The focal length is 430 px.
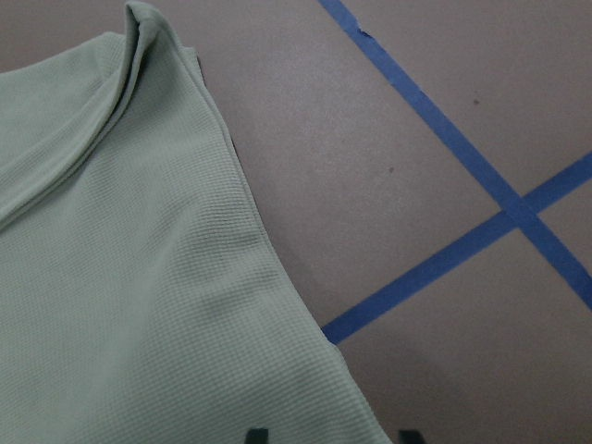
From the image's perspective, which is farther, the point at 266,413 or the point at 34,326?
the point at 34,326

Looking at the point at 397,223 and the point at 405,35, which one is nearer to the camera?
the point at 397,223

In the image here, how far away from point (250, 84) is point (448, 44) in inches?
4.43

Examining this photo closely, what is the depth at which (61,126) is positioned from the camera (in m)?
0.277

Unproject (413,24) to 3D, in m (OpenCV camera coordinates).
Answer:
(0.066, -0.110, 0.240)

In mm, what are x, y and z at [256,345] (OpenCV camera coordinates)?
(-17, 53, 182)

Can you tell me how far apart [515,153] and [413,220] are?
5.8cm

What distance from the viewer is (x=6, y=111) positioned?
29.6 centimetres

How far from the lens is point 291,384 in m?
0.173

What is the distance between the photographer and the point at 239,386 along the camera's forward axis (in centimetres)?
17.7

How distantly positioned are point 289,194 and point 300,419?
0.353 ft

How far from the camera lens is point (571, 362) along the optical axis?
172 millimetres

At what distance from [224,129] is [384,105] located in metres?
0.089

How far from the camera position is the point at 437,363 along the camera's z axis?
7.20 inches

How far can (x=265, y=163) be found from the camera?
0.235 meters

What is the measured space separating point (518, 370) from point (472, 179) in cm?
8.7

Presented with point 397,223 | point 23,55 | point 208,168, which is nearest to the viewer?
point 397,223

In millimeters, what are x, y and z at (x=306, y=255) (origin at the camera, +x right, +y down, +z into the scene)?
(5, 17, 212)

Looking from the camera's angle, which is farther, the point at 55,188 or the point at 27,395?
the point at 55,188

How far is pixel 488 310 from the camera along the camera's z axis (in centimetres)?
18.5

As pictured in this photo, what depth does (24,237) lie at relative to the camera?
0.834 feet

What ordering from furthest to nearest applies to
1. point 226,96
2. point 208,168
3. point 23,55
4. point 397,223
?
point 23,55 > point 226,96 > point 208,168 > point 397,223
